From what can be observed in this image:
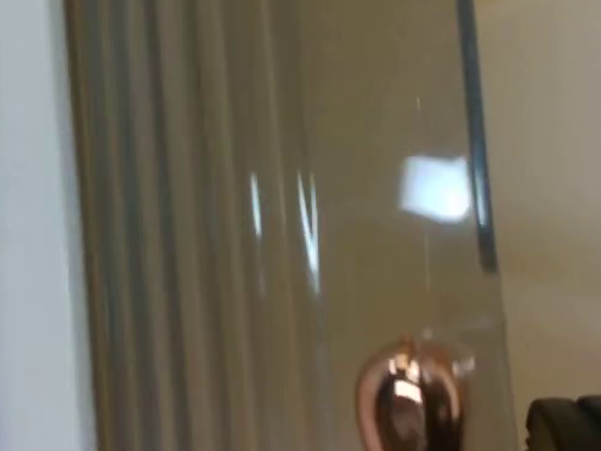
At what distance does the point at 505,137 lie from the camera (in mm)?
353

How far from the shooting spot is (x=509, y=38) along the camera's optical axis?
1.150 ft

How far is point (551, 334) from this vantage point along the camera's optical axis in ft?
1.108

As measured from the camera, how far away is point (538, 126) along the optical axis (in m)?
0.341

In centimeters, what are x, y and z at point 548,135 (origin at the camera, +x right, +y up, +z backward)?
(11.0, 4.0, -33.8)

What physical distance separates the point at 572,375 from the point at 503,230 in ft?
0.234

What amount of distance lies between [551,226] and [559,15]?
0.092 m

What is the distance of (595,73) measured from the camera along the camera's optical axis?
0.322 m

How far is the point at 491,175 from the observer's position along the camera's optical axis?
0.358 metres

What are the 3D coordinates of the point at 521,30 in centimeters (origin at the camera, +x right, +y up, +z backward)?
(10.0, 8.8, -34.6)

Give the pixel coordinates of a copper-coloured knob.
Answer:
(410, 429)

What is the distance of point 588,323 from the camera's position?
327mm

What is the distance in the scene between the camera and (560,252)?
334 mm

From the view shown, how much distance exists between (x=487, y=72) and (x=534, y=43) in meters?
0.025
